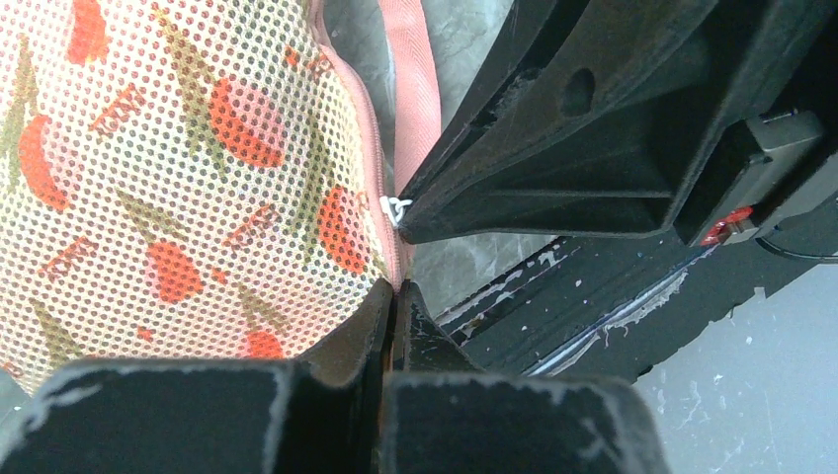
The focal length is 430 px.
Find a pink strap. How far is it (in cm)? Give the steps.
Location: (417, 88)
Opposite edges: (396, 96), (438, 92)
Size in the image = √((438 - 396)² + (96 - 92)²) = 42 px
Physical size ≈ 2.0 cm
Depth = focal length × physical size / size in the image = 430 × 2.0 / 42 = 20.5 cm
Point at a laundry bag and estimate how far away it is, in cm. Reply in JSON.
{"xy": [199, 242], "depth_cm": 14.5}
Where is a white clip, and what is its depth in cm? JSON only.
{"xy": [393, 206], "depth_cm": 13.9}
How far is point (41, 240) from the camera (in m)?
0.141
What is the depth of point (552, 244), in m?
0.240
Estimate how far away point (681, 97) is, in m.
0.085
